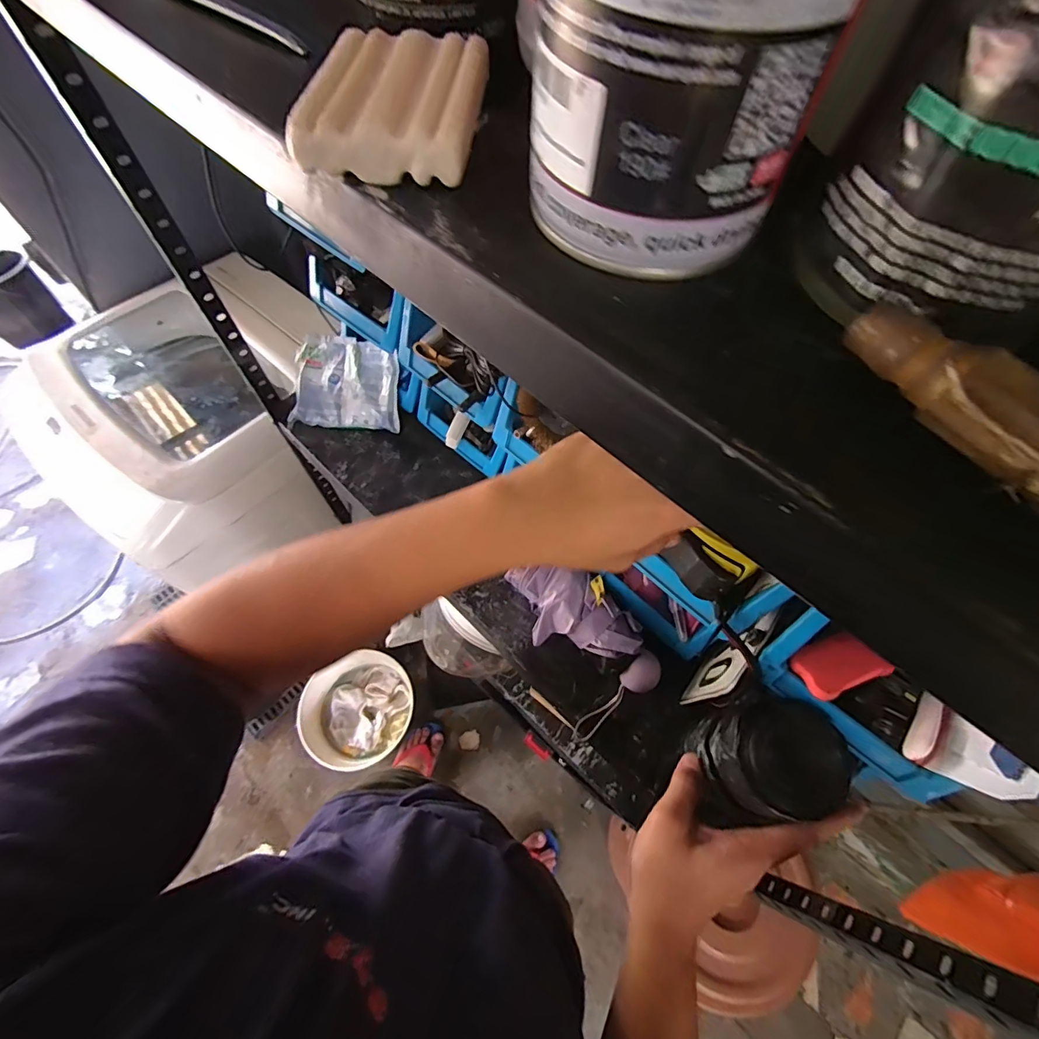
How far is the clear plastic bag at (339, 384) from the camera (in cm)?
60.8
